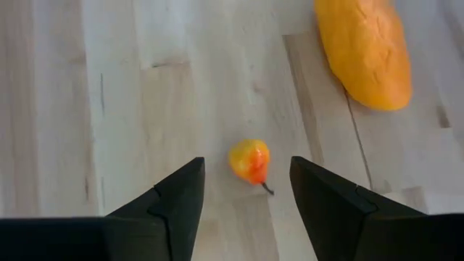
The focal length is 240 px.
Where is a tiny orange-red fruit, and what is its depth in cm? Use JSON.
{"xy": [249, 161], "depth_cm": 17.0}
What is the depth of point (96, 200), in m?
0.186
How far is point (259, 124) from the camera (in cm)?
20.2
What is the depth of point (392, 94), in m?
0.174
